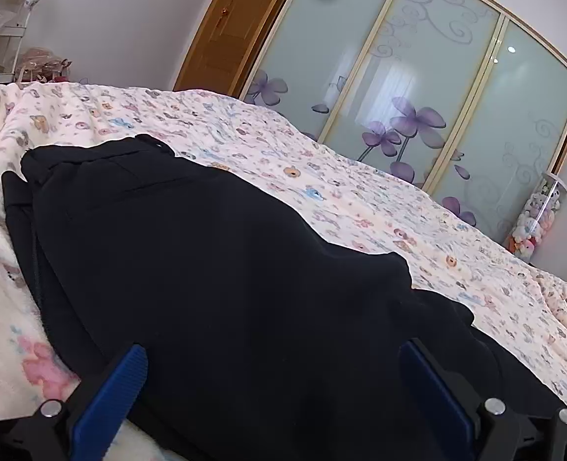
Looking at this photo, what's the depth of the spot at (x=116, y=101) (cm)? 46.9 cm.
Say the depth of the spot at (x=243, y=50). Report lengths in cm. 217.3 cm.
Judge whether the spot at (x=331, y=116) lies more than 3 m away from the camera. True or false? False.
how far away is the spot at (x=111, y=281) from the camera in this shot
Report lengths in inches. 5.2 in.
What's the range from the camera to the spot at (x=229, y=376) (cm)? 11.6 cm.
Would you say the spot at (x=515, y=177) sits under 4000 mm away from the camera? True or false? True.
